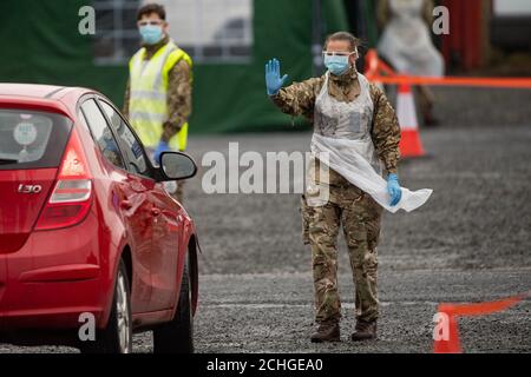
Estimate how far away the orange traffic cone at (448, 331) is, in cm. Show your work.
Endpoints: (446, 305), (446, 353)
True span ~ 23.5 cm
Span in the image = 353 - 305 = 48 px
Focal length ~ 3450 px
Distance from the camera = focal length * true span / span in the image = 3450 * 23.5 / 48 = 1689.1 cm
